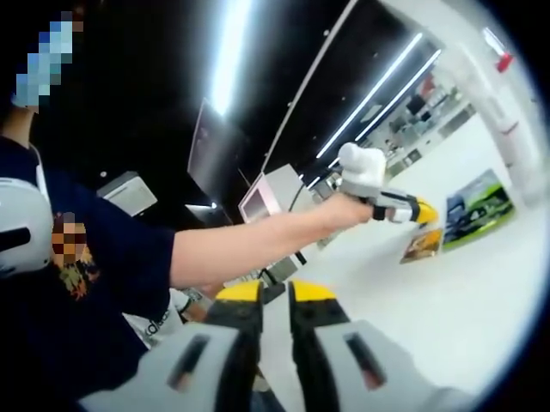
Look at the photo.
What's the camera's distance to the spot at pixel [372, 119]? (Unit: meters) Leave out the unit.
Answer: 4.035
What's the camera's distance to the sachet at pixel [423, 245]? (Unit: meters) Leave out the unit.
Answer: 0.192
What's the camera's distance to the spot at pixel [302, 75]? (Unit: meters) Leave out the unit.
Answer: 2.404
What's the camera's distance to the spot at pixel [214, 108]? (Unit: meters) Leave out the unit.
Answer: 0.709
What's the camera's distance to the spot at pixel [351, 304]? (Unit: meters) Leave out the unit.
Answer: 0.207
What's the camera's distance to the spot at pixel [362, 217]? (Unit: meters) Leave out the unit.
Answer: 0.253
